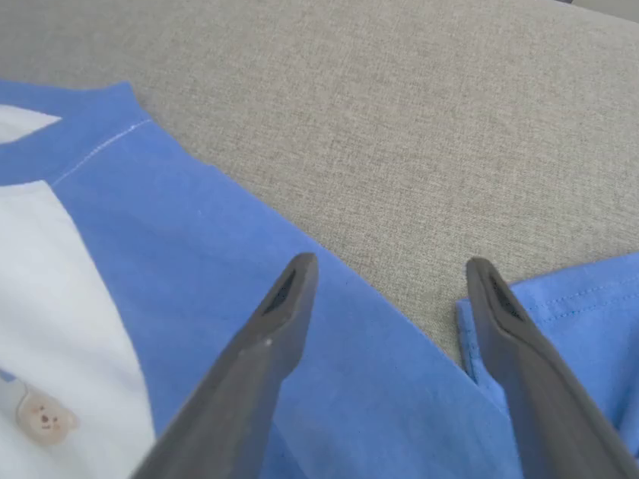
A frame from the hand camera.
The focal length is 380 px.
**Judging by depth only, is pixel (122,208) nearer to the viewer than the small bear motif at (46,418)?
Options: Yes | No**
No

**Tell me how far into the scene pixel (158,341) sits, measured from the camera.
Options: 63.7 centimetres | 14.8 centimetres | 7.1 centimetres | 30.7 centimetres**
14.8 centimetres

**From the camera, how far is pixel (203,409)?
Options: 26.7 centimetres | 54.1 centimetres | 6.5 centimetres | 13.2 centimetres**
6.5 centimetres

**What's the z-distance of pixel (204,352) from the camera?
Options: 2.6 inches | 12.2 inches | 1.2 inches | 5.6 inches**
5.6 inches

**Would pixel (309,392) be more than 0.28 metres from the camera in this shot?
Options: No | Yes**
No

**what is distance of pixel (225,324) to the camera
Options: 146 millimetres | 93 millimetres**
146 millimetres

